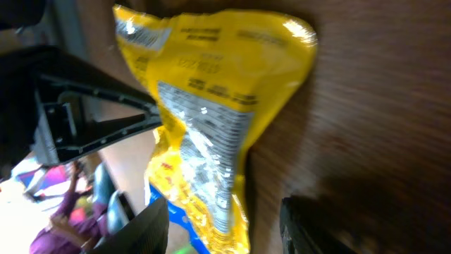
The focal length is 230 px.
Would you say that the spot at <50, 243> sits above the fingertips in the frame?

no

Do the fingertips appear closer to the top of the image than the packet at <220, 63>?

no

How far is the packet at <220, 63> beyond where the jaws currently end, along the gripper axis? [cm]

1.9 centimetres

